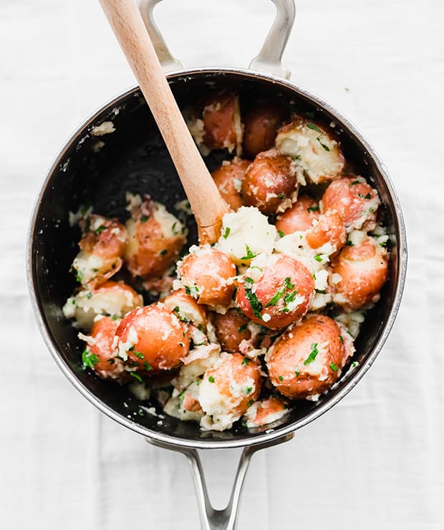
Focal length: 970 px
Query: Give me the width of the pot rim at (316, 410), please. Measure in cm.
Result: Approximately 23.2 cm.
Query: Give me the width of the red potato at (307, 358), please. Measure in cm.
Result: Approximately 4.4 cm.
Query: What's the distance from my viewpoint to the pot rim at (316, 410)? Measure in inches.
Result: Approximately 23.2 in.
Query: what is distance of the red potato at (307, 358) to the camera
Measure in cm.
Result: Approximately 59.3 cm.
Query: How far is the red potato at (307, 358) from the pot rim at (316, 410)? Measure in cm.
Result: Approximately 3.2 cm.
